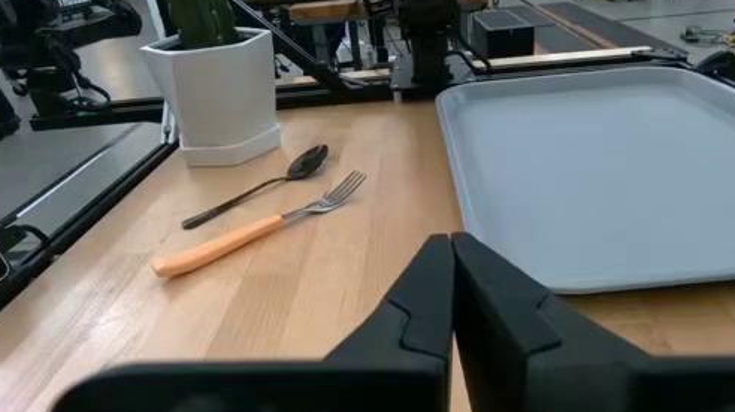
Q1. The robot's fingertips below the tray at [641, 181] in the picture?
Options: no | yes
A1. yes

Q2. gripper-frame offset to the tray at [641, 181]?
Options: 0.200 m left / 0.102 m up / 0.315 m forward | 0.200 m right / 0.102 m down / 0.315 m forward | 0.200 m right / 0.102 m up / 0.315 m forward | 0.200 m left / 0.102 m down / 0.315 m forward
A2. 0.200 m right / 0.102 m down / 0.315 m forward

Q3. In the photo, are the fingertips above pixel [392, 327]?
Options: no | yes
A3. yes

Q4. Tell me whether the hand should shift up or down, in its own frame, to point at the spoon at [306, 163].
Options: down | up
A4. down

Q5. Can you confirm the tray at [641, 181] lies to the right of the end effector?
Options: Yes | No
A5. Yes

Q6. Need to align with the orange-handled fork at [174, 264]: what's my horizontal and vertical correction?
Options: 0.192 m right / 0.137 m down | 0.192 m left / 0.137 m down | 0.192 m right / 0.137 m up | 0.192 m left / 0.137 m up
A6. 0.192 m left / 0.137 m down

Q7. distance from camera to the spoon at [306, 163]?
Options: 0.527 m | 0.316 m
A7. 0.527 m

